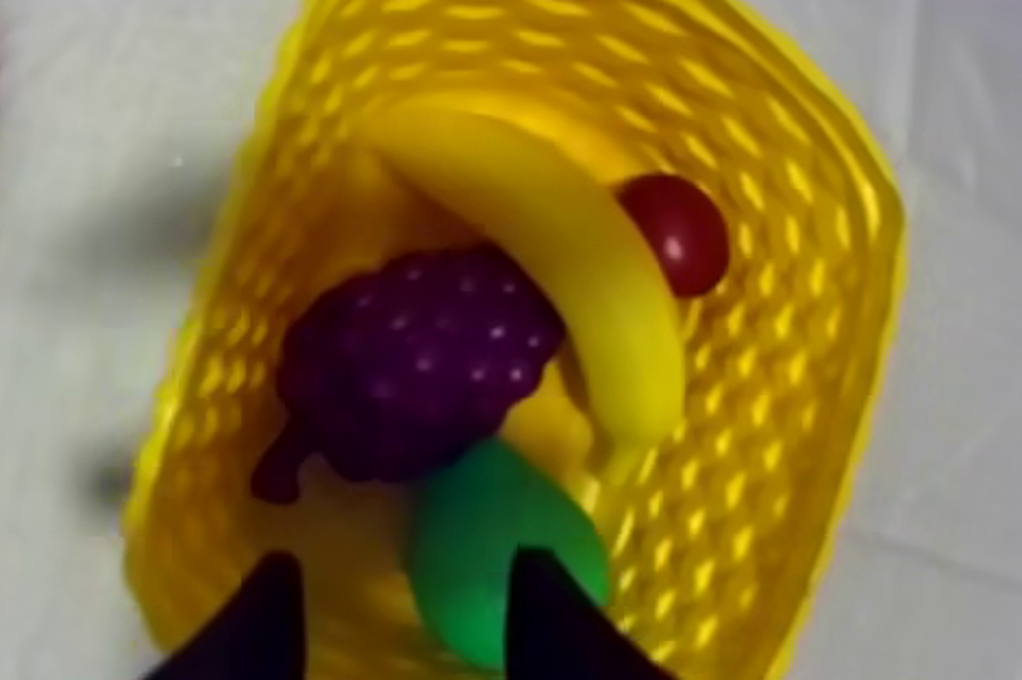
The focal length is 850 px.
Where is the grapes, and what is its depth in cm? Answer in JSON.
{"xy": [414, 359], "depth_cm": 24.1}
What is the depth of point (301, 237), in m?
0.258
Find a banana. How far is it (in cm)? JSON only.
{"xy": [566, 253], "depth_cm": 24.5}
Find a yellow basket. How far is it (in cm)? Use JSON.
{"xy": [827, 372], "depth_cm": 23.4}
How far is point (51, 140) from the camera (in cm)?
26.3
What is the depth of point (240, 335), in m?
0.228
